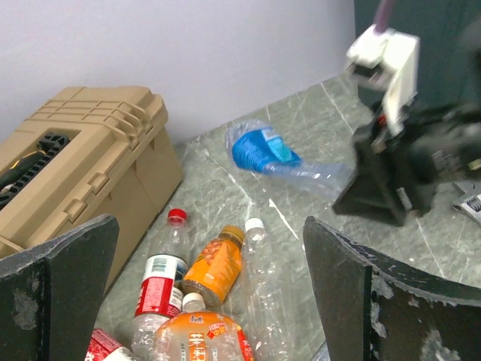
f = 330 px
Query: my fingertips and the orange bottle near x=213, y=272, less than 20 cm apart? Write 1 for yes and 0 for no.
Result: 0
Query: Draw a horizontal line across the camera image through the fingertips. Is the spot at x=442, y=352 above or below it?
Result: below
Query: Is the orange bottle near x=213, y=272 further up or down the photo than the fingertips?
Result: down
